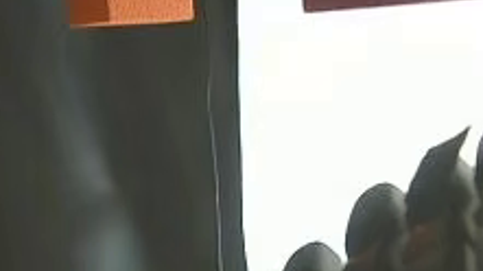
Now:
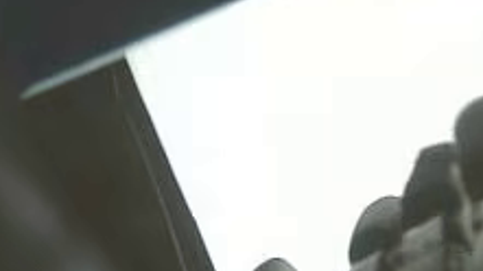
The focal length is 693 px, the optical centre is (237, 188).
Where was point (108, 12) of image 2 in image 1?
moved
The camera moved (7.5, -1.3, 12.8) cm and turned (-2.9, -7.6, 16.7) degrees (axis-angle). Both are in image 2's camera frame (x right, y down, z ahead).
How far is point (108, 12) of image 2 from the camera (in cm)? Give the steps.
Match in image 1: it moved, so can't triangulate
Depth ≈ 10.7 cm
